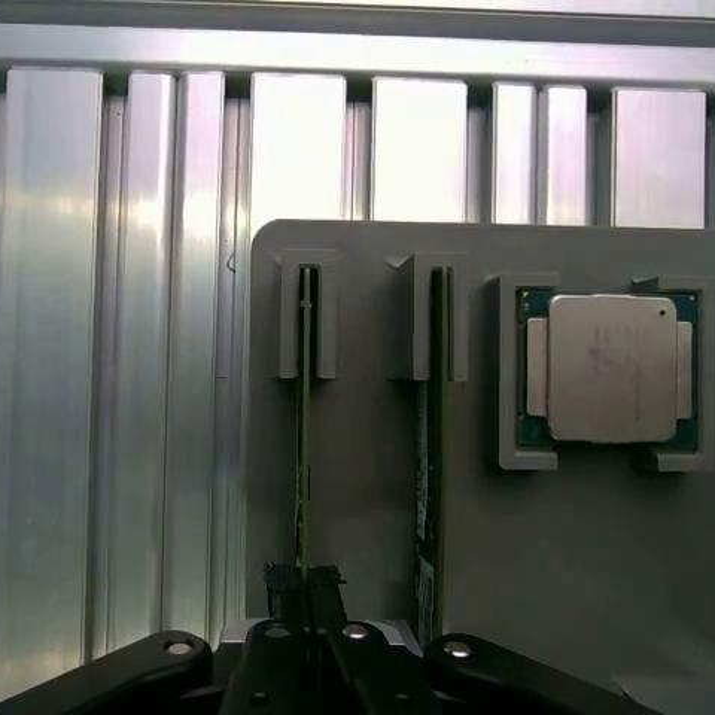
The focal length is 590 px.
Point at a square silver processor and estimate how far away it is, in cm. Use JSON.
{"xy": [611, 343], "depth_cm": 16.9}
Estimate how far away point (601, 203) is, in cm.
19.3
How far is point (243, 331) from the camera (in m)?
0.189
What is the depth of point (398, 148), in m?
0.191
